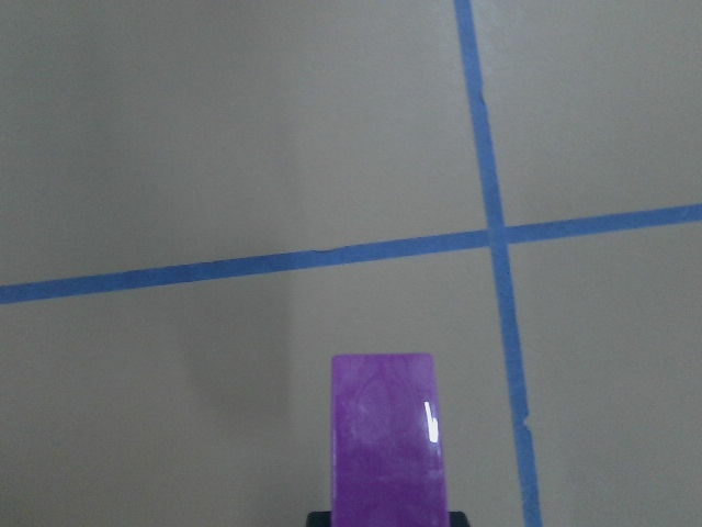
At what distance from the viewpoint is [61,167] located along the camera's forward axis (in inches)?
11.34

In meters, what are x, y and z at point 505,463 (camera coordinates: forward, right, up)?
(0.276, 0.083, -0.107)

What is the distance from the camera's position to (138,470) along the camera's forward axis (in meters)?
0.274

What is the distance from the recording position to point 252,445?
27.7 cm

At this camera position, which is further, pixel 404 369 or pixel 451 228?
pixel 451 228

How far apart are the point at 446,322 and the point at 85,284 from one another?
0.202 meters

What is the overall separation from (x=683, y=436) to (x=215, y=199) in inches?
11.51

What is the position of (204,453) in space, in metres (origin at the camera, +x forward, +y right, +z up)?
(0.276, -0.079, -0.101)

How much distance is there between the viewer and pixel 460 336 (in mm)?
283

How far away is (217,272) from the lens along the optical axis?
285 mm

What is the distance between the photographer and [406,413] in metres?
0.156

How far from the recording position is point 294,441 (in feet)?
0.910

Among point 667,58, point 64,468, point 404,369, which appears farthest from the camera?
point 667,58

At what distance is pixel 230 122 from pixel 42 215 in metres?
0.118

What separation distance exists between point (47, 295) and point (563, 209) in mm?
293

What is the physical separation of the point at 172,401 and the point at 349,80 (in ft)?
0.676

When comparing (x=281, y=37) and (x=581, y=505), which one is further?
(x=281, y=37)

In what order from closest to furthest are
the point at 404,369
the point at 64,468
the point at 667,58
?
the point at 404,369, the point at 64,468, the point at 667,58

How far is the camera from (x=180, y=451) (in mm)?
276

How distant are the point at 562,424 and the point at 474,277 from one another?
0.093 meters

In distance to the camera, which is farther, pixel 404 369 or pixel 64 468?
pixel 64 468

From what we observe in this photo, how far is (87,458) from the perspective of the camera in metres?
0.274

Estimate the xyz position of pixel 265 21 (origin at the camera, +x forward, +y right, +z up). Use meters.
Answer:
(0.298, -0.050, 0.143)
